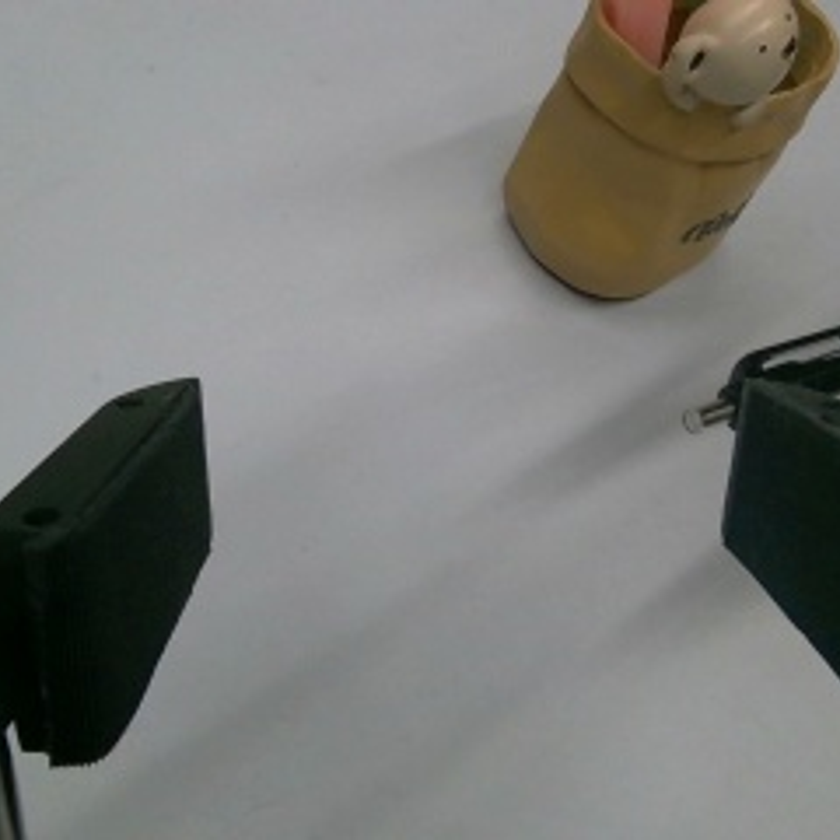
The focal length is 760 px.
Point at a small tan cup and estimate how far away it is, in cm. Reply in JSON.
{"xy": [635, 180], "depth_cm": 21.7}
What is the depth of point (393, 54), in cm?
31.2
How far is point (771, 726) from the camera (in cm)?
19.2
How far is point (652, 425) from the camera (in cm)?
23.5
